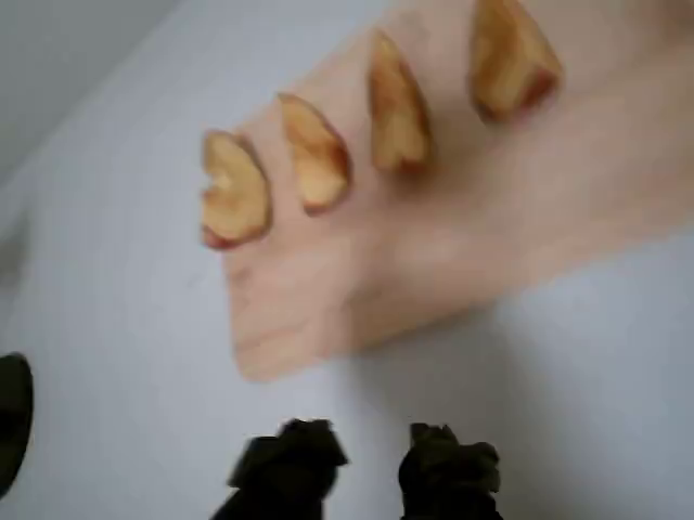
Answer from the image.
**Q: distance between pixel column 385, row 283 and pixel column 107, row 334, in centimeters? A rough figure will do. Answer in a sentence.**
A straight line from pixel column 385, row 283 to pixel column 107, row 334 would be 24 centimeters long.

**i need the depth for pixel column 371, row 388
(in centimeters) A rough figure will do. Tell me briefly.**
The depth of pixel column 371, row 388 is 17 centimeters.

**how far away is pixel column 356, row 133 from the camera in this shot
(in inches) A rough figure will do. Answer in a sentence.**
Pixel column 356, row 133 lies at roughly 8 inches from the camera.

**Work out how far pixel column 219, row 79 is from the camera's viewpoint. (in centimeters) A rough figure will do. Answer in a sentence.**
The estimated depth of pixel column 219, row 79 from the camera is 31 centimeters.

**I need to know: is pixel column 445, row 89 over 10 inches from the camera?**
no

